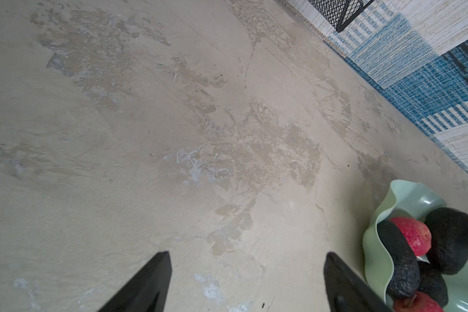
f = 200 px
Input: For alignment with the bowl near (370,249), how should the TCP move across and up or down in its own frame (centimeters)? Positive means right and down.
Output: 17.0, 14.1
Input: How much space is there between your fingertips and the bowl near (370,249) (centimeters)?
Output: 25.1
